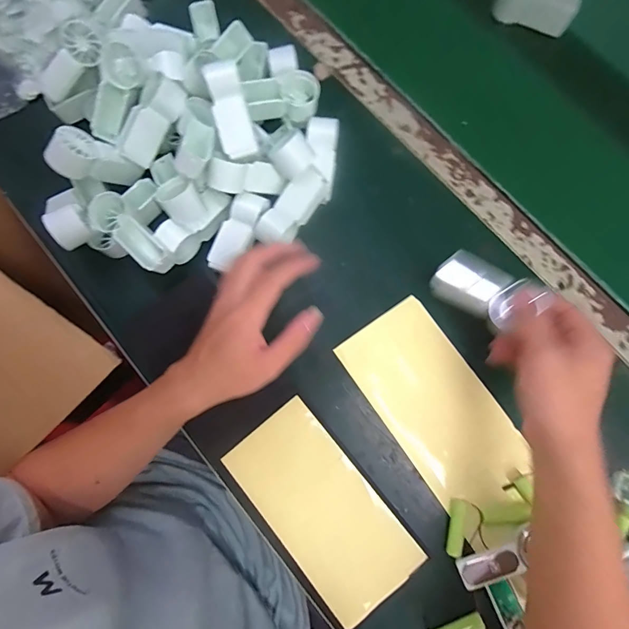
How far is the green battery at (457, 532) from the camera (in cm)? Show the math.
Opposite edges: (460, 499), (454, 558)
Real size ~ 5.9 cm
Size in pixels = sqrt((460 - 454)**2 + (558 - 499)**2) = 59 px
Focal length ~ 390 px
Depth = focal length * real size / size in pixels = 390 * 5.9 / 59 = 39.0 cm
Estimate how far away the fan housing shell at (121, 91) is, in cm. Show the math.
Opposite edges: (127, 45), (110, 142)
Real size ~ 10.4 cm
Size in pixels = sqrt((127 - 110)**2 + (142 - 45)**2) = 98 px
Depth = focal length * real size / size in pixels = 390 * 10.4 / 98 = 41.4 cm
